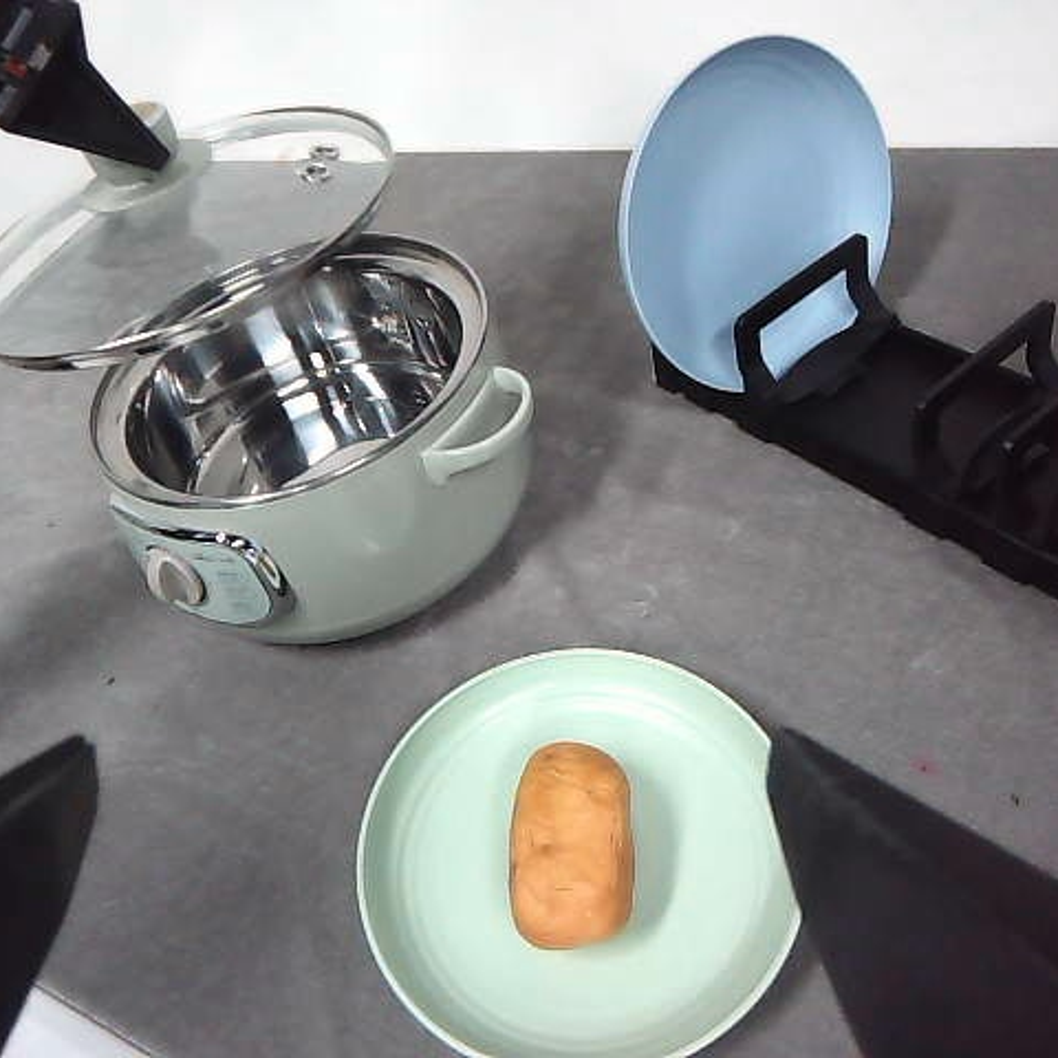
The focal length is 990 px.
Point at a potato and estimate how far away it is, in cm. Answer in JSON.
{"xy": [574, 843], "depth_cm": 41.4}
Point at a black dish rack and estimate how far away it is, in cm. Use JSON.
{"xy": [995, 457], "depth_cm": 53.4}
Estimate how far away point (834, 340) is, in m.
0.625
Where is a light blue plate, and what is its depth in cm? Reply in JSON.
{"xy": [759, 164], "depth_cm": 60.7}
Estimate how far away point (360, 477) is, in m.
0.490
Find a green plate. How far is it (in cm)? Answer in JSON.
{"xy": [662, 990], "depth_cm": 41.0}
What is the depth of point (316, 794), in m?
0.524
